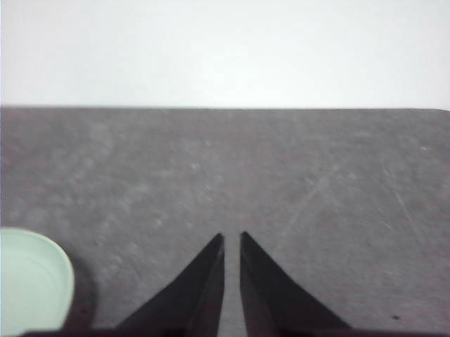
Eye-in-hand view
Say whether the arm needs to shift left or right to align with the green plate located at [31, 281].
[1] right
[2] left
[2] left
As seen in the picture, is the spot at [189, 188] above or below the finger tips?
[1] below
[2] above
[2] above
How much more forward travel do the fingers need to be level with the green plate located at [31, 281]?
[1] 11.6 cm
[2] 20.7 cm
[1] 11.6 cm
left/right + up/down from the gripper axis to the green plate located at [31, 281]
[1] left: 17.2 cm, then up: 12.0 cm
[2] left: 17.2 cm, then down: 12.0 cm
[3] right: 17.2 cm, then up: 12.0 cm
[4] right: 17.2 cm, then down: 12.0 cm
[2] left: 17.2 cm, then down: 12.0 cm
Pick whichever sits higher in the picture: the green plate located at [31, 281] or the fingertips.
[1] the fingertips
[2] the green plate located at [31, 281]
[1] the fingertips
